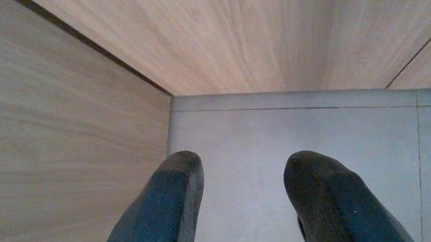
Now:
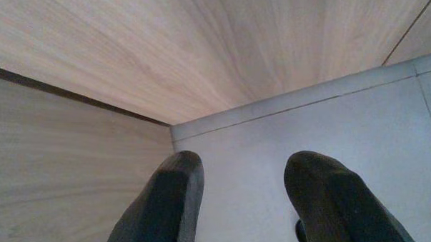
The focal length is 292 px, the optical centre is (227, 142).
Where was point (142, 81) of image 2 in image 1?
[149, 40]
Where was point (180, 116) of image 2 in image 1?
[182, 87]
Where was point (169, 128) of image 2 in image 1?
[171, 98]
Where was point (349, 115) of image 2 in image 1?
[342, 128]
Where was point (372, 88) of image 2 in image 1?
[371, 108]
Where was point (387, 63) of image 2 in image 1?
[391, 87]
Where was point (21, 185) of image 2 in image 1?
[11, 103]
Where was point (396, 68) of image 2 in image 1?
[399, 95]
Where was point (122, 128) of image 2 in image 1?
[122, 82]
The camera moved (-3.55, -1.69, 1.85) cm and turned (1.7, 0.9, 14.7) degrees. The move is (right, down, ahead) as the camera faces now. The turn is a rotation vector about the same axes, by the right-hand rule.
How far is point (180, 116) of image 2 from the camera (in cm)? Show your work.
Match in image 1: (182, 87)
Lens distortion: small
Corrected for the turn = (182, 87) rotated by (-1.7, -0.9, -14.7) degrees = (166, 109)
Shift in x = 166 - 180 = -14 px
Pixels from centre = 166 - 227 = -61 px
Depth = (focal length * move right - pixels from centre * move ahead) / shift = (292 * (-3.55) - (-61) * 1.85) / (-14) = (-1036.6 - (-112.85)) / (-14) = -923.75 / (-14) = 66.0 cm
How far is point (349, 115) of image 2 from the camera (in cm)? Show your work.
Match in image 1: (342, 128)
Lens distortion: small
Corrected for the turn = (342, 128) rotated by (-1.7, -0.9, -14.7) degrees = (330, 109)
Shift in x = 330 - 349 = -19 px
Pixels from centre = 330 - 227 = 103 px
Depth = (focal length * move right - pixels from centre * move ahead) / shift = (292 * (-3.55) - 103 * 1.85) / (-19) = (-1036.6 - 190.55) / (-19) = -1227.15 / (-19) = 64.6 cm
